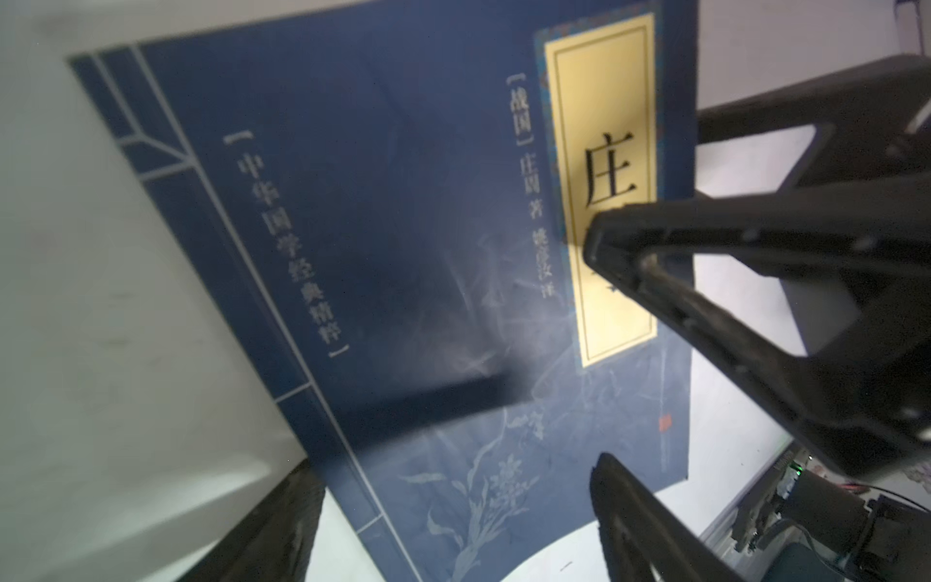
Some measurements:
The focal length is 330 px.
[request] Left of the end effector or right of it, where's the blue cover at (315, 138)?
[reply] Left, as far as I can tell.
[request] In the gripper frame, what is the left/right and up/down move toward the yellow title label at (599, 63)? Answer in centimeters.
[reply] Shift 3.4 centimeters to the right and 9.8 centimeters up.
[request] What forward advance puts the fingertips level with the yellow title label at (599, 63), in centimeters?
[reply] It's 3.3 centimeters.
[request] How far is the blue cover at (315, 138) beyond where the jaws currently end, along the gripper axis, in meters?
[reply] Close to 0.013 meters.
